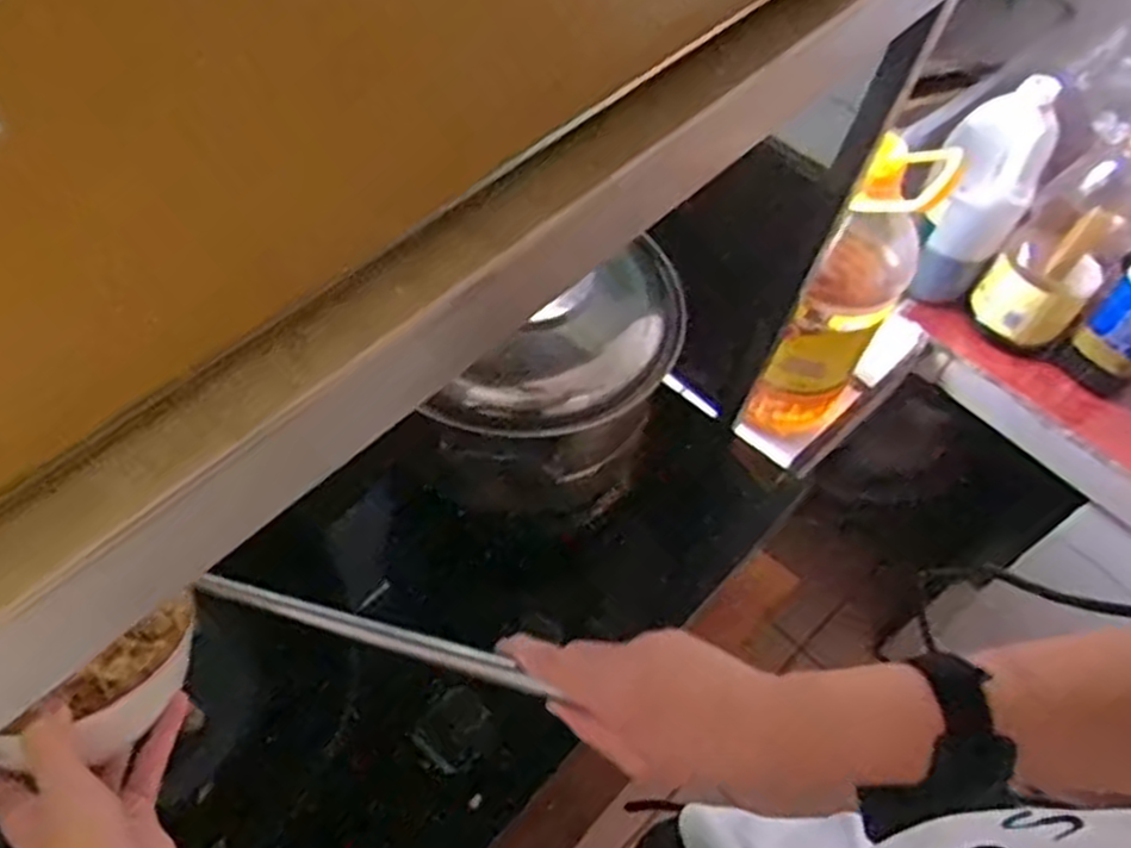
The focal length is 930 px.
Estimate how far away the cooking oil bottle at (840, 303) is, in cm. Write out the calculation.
Endpoints: (926, 151), (776, 436)
Real size ≈ 31.7 cm
Size in the image = √((926 − 776)² + (436 − 151)²) = 322 px
Distance from the camera = focal length × real size / size in the image = 930 × 31.7 / 322 = 91.6 cm
